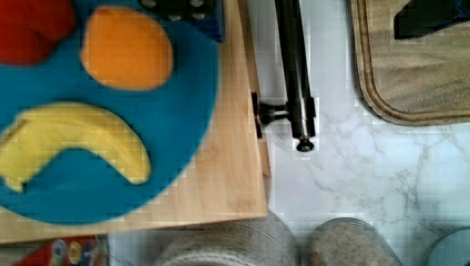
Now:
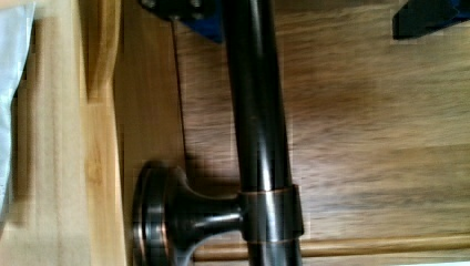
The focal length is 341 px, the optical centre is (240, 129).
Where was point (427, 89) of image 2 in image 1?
out of view
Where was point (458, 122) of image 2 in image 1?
out of view
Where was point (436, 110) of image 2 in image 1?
out of view
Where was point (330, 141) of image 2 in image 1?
out of view
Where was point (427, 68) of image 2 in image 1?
out of view
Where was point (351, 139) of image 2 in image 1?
out of view
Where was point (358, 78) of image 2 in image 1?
out of view
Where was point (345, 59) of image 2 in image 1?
out of view
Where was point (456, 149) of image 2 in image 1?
out of view
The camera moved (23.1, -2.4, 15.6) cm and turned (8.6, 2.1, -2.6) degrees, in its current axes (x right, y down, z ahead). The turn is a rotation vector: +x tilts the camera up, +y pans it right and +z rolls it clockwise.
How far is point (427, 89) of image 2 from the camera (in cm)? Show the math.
Same point in image 1: out of view, so can't triangulate
Depth by eye: about 20.0 cm
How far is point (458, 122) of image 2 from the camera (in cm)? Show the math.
Same point in image 1: out of view, so can't triangulate
Depth by eye: about 19.7 cm
